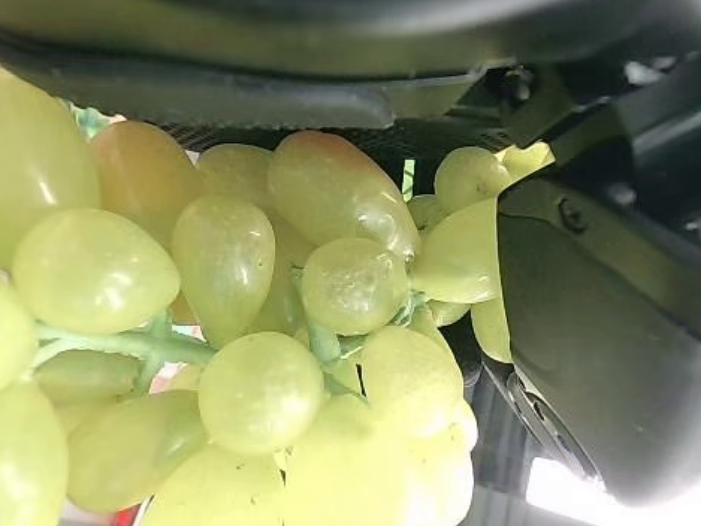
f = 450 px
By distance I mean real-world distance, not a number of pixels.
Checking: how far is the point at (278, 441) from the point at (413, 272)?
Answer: 47mm
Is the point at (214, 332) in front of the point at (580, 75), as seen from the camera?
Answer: No
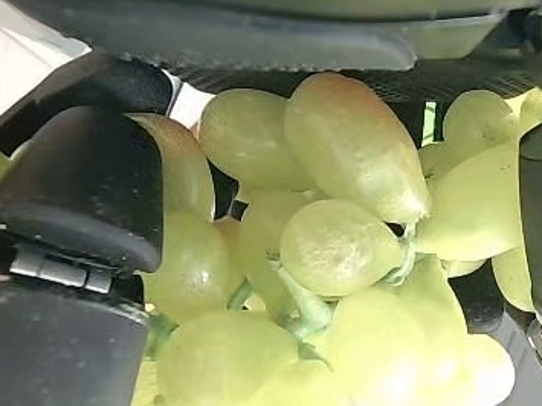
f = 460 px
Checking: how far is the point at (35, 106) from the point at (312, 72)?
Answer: 76mm
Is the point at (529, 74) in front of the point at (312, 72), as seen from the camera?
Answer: Yes
